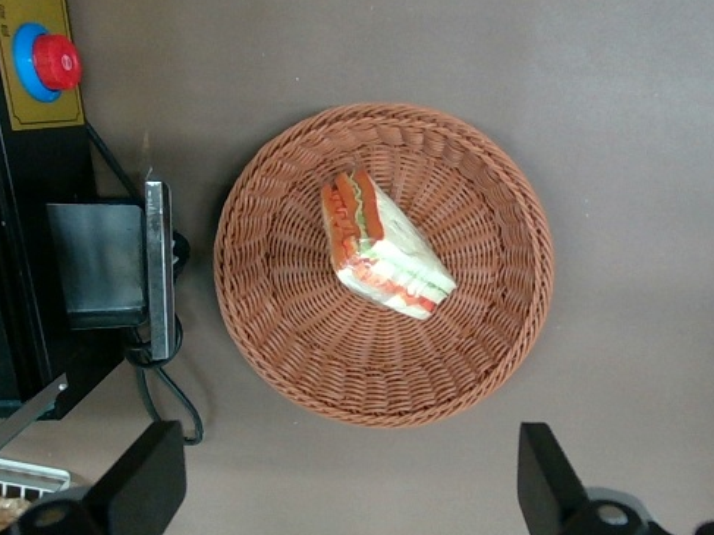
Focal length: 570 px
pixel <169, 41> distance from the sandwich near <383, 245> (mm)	278
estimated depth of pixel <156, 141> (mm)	531
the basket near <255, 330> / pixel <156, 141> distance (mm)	196
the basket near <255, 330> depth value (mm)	534
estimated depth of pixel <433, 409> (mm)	526
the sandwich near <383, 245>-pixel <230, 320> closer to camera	sandwich near <383, 245>
